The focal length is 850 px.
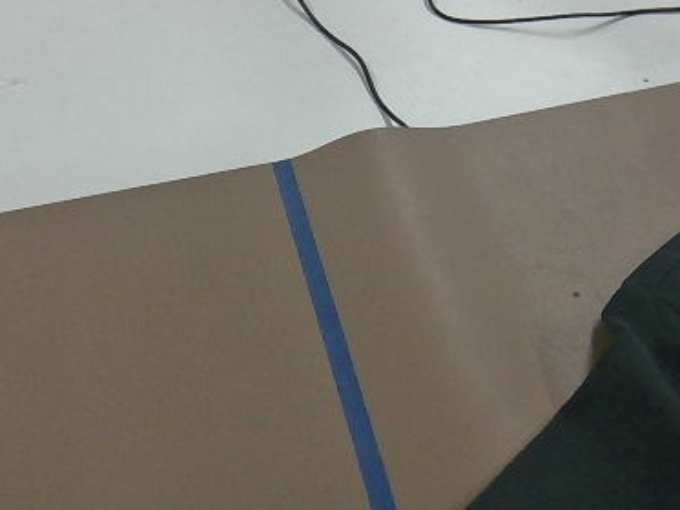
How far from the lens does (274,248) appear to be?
16.52 inches

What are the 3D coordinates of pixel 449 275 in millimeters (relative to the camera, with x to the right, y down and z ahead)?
(54, 10, 414)

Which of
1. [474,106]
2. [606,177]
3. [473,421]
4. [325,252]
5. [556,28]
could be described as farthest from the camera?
[556,28]

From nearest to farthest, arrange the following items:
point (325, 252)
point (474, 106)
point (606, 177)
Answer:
point (325, 252), point (606, 177), point (474, 106)

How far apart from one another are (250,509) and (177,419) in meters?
0.051

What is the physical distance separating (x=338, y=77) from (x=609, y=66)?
0.697 ft

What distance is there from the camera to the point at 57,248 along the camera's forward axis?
416 mm

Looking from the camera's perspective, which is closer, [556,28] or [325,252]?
[325,252]

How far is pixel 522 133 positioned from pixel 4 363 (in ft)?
0.938

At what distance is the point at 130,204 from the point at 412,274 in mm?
146

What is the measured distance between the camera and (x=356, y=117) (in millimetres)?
607

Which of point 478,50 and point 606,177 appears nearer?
point 606,177

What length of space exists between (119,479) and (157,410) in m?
0.032

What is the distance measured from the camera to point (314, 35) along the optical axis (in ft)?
2.136

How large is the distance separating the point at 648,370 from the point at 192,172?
327mm

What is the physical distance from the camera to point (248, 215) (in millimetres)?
429

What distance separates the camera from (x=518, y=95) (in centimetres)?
62.5

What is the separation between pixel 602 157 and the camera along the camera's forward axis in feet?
1.499

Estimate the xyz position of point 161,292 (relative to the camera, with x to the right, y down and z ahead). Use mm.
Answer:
(-84, 17, 405)

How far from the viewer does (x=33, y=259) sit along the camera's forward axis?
41.3 cm

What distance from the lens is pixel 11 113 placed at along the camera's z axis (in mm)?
594

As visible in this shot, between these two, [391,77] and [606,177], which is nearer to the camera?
[606,177]

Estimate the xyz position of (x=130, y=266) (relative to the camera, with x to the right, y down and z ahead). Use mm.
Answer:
(-100, 5, 412)
